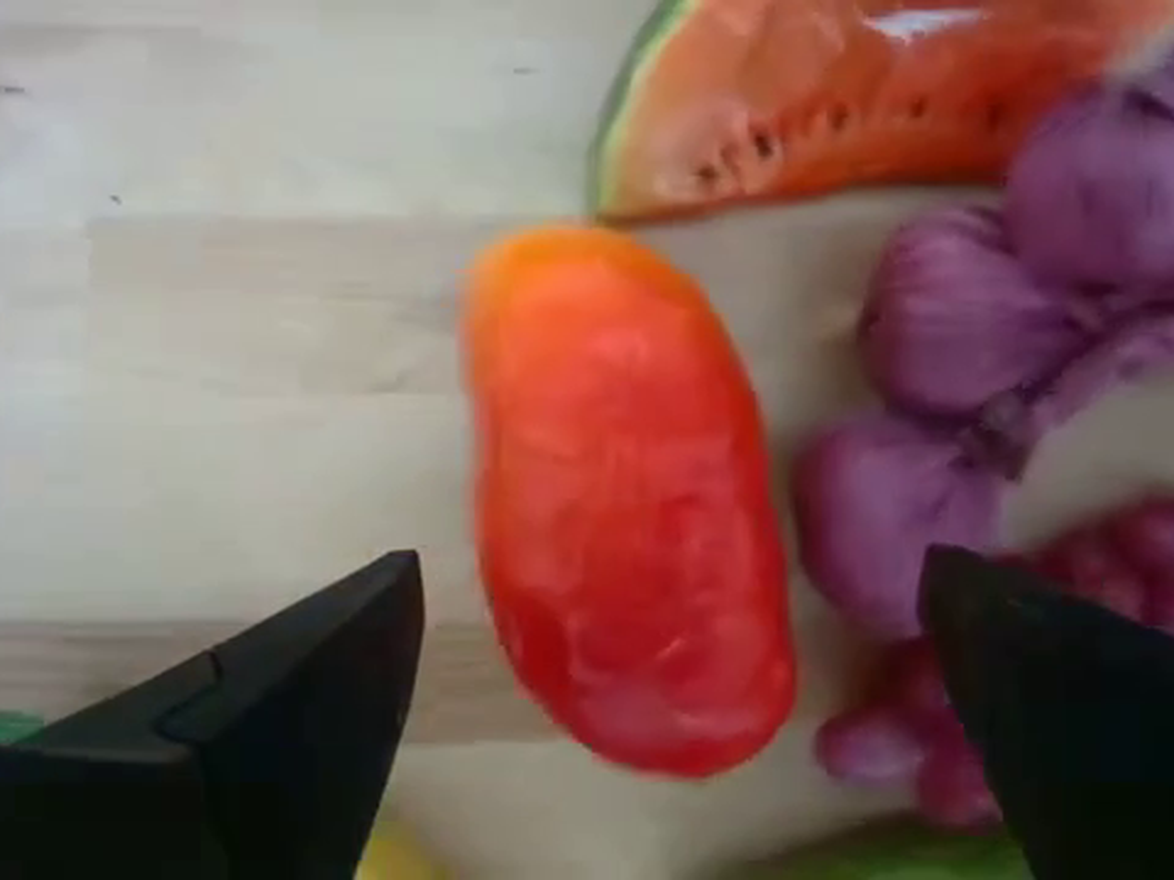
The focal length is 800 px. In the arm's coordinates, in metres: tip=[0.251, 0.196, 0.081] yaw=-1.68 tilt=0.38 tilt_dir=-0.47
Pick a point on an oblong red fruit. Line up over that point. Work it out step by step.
Oblong red fruit: at (629, 490)
Where the gripper would land: (621, 549)
Error right in the image ≈ 0.002 m
Error up in the image ≈ 0.011 m
Image right, in the arm's axes = (cos(yaw), sin(yaw)) = (cos(-1.68), sin(-1.68)) = (-0.109, -0.994)
Image up, in the arm's axes = (-sin(yaw), cos(yaw)) = (0.994, -0.109)
Move = error right · image right + error up · image up = 0.002 · (-0.109, -0.994) + 0.011 · (0.994, -0.109) = (0.011, -0.003) m
Goal = tip + move = (0.251, 0.196) + (0.011, -0.003) = (0.262, 0.193) m
Length of the move = √(0.011² + (-0.003)²) = 0.011 m
Lined up already (within 0.02 m)? 0.011 < 0.02, so yes
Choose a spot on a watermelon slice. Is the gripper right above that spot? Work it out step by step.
Watermelon slice: at (862, 89)
Where the gripper would land: (621, 549)
Error right in the image ≈ 0.060 m
Error up in the image ≈ 0.102 m
Image right, in the arm's axes = (cos(yaw), sin(yaw)) = (cos(-1.68), sin(-1.68)) = (-0.109, -0.994)
Image up, in the arm's axes = (-sin(yaw), cos(yaw)) = (0.994, -0.109)
Move = error right · image right + error up · image up = 0.060 · (-0.109, -0.994) + 0.102 · (0.994, -0.109) = (0.095, -0.071) m
Goal = tip + move = (0.251, 0.196) + (0.095, -0.071) = (0.346, 0.125) m
Length of the move = √(0.095² + (-0.071)²) = 0.119 m
Lined up (within 0.02 m)? 0.119 ≥ 0.02, so no
